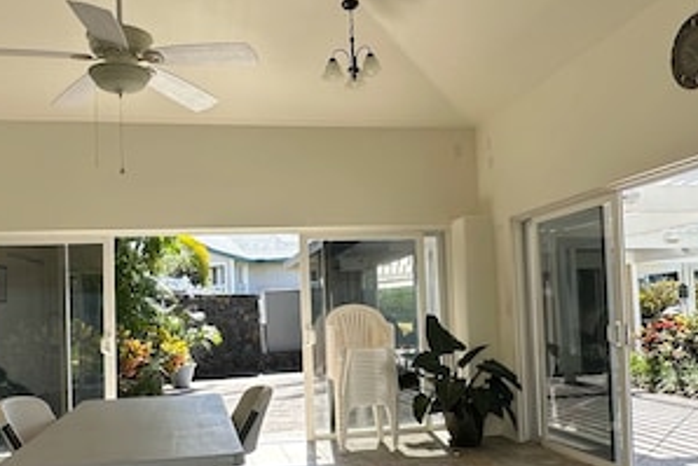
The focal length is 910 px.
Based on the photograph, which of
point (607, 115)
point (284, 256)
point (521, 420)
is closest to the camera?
point (607, 115)

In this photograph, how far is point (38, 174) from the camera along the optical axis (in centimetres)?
750

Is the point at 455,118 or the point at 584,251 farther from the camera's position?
the point at 455,118

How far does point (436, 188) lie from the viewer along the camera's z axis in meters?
8.06

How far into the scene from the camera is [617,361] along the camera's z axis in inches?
229

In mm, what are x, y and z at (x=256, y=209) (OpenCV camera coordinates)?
(-770, -205, 7784)

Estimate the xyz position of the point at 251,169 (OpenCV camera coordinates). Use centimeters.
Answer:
(-81, -54, 780)

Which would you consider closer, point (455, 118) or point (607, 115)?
point (607, 115)

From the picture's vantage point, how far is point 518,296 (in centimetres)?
733

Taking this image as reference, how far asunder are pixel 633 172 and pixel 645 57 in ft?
2.22

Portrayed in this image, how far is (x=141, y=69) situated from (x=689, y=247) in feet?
26.4

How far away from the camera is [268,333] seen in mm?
14296

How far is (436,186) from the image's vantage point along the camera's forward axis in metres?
8.06

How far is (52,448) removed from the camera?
136 inches

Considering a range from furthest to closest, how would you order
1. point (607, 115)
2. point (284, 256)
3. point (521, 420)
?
point (284, 256) → point (521, 420) → point (607, 115)

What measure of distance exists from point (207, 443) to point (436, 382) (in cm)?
422

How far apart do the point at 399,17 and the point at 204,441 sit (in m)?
3.84

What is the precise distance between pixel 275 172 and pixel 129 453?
4.81 meters

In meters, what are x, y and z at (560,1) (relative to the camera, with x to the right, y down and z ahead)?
(1.28, -1.40, 5.37)

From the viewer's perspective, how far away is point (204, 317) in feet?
46.1

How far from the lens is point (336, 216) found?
7.90 metres

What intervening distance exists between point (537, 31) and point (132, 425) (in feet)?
11.7
